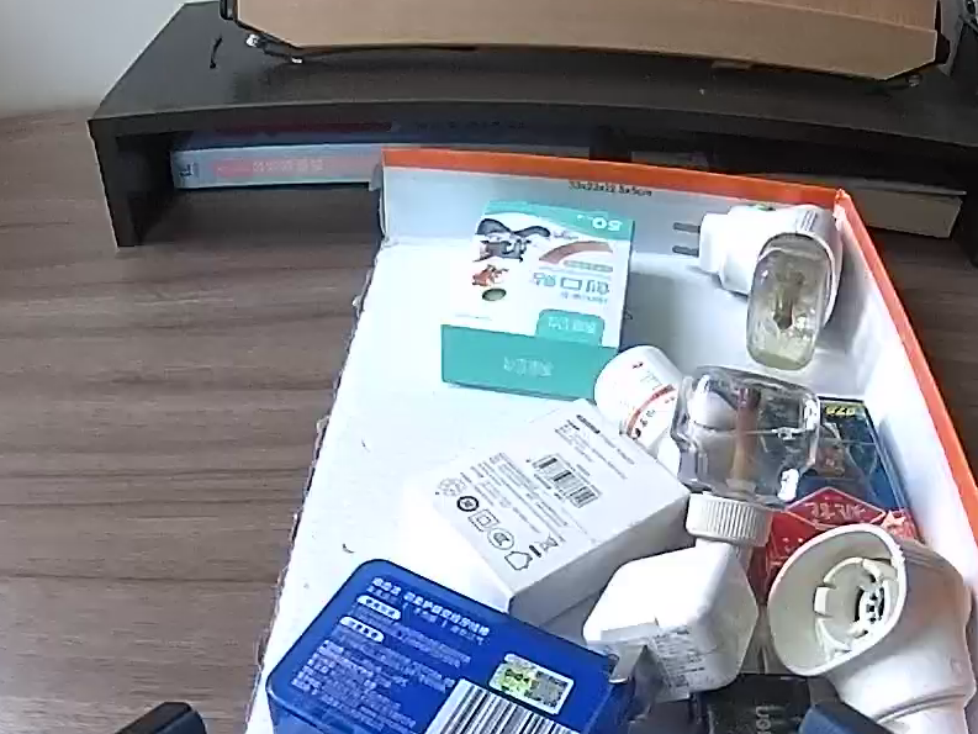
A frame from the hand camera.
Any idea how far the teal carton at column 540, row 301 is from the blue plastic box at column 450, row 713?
The distance is about 7.2 in.
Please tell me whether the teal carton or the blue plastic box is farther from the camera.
My answer is the teal carton.
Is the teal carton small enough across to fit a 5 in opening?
yes
